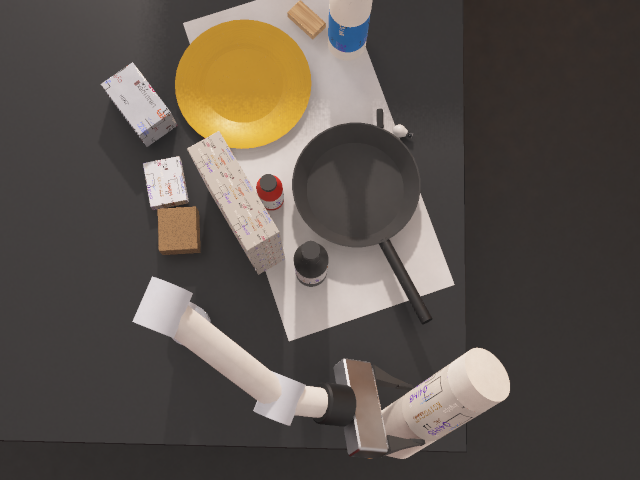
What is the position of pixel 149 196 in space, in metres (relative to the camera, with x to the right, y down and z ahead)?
(-0.320, -0.082, 1.526)

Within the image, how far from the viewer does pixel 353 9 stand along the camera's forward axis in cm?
141.0

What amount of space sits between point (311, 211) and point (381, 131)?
0.659 ft

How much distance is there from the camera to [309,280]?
1.44 m

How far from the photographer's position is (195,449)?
220.4 centimetres

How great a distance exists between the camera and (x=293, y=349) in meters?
1.50

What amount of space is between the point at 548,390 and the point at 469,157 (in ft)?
2.27

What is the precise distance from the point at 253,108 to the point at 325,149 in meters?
0.16

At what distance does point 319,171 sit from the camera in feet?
5.12

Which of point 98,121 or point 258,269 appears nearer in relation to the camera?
point 258,269

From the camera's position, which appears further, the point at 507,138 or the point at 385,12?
the point at 507,138

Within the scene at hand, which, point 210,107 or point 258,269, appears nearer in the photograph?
point 258,269

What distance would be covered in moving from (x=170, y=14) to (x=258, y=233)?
1.962ft

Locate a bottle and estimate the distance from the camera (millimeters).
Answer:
(311, 263), 1342 millimeters

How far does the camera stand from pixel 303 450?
2.21 meters

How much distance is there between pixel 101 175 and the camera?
5.126 feet

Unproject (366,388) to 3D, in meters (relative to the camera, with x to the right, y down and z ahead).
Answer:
(0.072, 0.230, 1.262)

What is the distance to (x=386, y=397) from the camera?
1.49 metres
